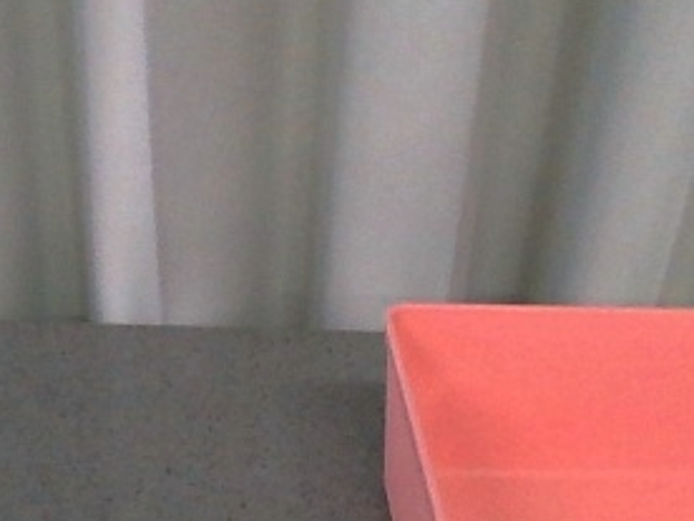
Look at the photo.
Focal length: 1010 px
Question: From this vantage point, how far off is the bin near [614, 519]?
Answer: Roughly 55.4 centimetres

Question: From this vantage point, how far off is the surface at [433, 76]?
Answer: Roughly 64.3 centimetres

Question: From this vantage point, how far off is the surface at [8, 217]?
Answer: Roughly 69.0 centimetres

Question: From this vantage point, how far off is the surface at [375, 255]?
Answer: Roughly 71.0 centimetres

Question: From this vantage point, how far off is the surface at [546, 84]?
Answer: Roughly 69.5 centimetres

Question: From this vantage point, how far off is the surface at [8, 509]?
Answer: Roughly 52.1 centimetres

